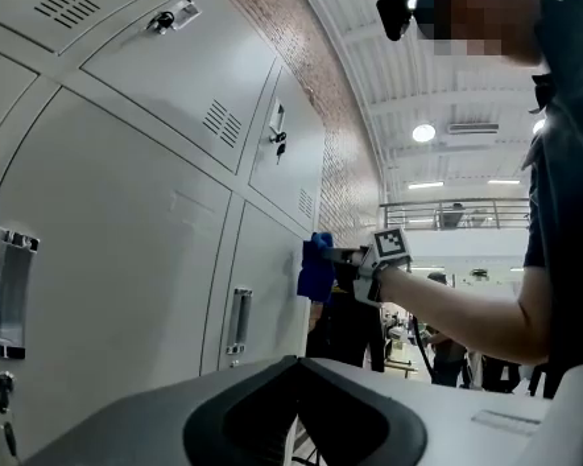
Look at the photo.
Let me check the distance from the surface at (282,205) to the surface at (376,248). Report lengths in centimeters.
Around 22.4 centimeters.
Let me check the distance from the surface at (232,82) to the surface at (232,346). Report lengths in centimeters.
Around 46.8 centimeters.
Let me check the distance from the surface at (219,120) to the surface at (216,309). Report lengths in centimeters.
Around 29.7 centimeters.
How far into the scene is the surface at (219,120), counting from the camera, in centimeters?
Around 30.3 centimeters.
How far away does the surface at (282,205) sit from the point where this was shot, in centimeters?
Around 45.4 centimeters.
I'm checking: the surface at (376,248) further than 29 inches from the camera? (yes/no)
No.
